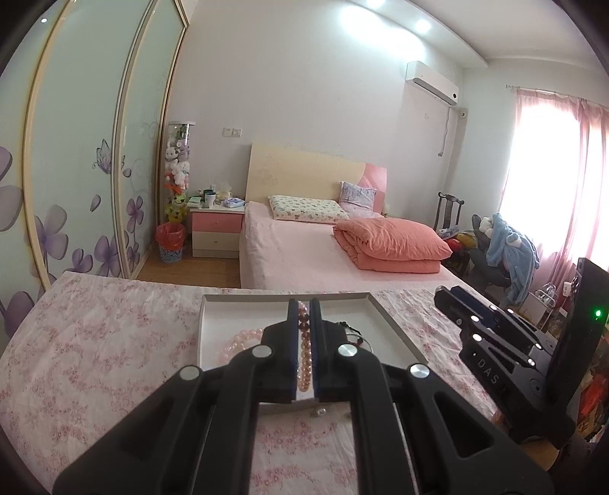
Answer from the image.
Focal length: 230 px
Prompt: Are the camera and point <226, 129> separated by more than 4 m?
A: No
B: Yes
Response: A

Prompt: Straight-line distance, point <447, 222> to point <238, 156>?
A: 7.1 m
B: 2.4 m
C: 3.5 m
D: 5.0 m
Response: B

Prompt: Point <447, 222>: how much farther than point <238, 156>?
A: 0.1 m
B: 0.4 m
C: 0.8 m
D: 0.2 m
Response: B

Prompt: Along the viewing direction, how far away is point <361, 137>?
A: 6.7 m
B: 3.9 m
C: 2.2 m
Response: C

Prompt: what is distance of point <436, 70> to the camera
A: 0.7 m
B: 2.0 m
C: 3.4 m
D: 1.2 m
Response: B

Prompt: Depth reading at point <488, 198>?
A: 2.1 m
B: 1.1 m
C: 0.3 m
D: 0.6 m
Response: A

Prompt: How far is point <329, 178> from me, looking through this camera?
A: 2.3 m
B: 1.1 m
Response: A

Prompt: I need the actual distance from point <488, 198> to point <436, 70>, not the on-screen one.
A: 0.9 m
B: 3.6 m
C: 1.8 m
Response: C

